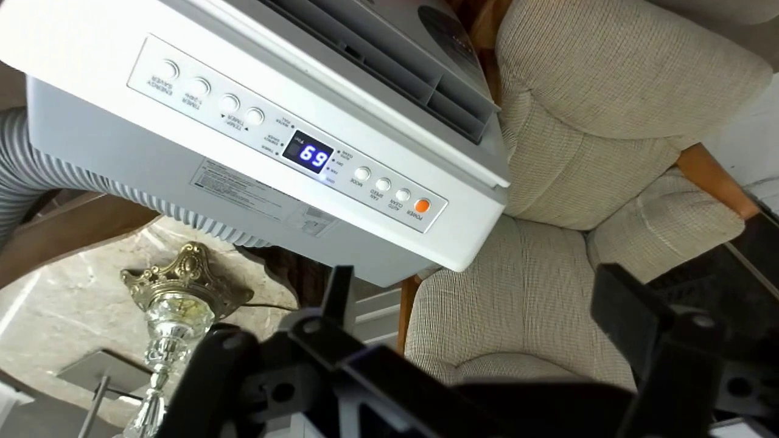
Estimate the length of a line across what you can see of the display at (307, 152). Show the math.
Physical size ≈ 3.8 cm
Opposite edges: (290, 142), (325, 162)
Size in the image = √((325 - 290)² + (162 - 142)²) = 40 px
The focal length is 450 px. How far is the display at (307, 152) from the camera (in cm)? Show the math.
Depth = focal length × physical size / size in the image = 450 × 3.8 / 40 = 42.8 cm
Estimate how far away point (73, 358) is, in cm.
99.0
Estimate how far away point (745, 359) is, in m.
0.110
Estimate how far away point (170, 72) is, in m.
0.367
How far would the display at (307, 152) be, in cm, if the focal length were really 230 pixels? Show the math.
Depth = focal length × physical size / size in the image = 230 × 3.8 / 40 = 21.9 cm
